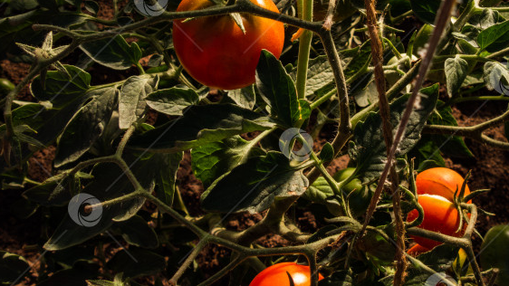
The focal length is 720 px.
| the green leaf @ (201, 128) span | 76 millimetres |
| line length the green leaf @ (201, 128) to the ripe red tomato @ (225, 42) | 53 millimetres |
| the green leaf @ (201, 128) distance from viewpoint | 400 millimetres |
